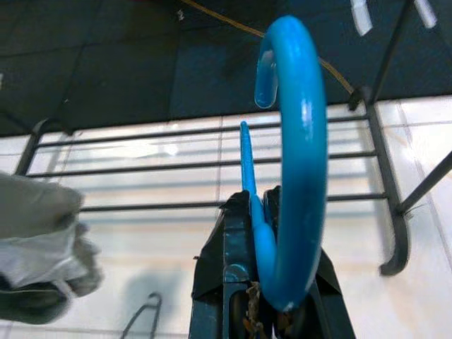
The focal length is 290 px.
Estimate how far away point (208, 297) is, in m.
0.06
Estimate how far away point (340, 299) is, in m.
0.07
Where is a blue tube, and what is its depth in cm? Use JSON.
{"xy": [287, 65], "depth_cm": 5.6}
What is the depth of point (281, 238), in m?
0.06
